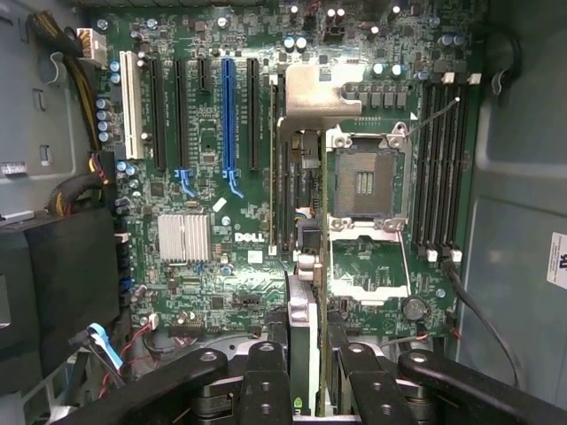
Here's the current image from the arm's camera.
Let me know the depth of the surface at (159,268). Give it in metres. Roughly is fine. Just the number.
0.32
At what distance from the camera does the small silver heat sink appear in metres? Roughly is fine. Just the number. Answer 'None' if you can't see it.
0.31
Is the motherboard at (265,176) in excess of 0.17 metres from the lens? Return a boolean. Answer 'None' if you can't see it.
True
